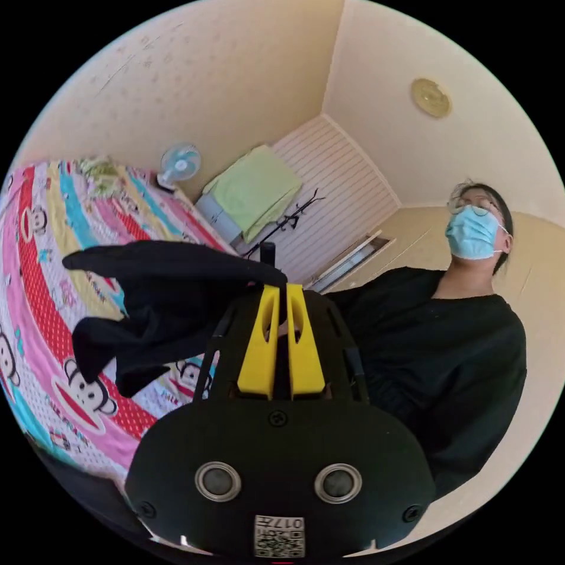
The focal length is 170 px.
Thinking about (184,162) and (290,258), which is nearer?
(184,162)

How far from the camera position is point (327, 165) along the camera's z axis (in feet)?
7.809

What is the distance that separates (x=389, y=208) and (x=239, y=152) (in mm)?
2782

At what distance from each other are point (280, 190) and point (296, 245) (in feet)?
3.165

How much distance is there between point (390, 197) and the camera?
8.330ft

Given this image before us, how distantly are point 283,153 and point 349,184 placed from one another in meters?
1.235

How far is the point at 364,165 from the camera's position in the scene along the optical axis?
2341mm

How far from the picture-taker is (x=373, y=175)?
2404 millimetres

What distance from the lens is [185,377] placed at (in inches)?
20.45

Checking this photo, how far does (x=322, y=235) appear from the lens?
2.841 metres

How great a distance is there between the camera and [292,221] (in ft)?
8.797

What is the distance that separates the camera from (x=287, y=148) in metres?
2.281

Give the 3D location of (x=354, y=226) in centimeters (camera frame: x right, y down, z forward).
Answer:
(131.3, -102.3, 278.1)

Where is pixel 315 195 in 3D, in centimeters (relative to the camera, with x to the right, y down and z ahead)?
(55.5, -147.4, 257.3)

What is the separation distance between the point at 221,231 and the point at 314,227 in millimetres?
1548

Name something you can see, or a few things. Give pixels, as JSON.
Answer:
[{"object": "bed", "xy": [40, 281]}, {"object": "black long pants", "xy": [159, 294]}]

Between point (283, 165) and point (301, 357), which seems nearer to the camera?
point (301, 357)
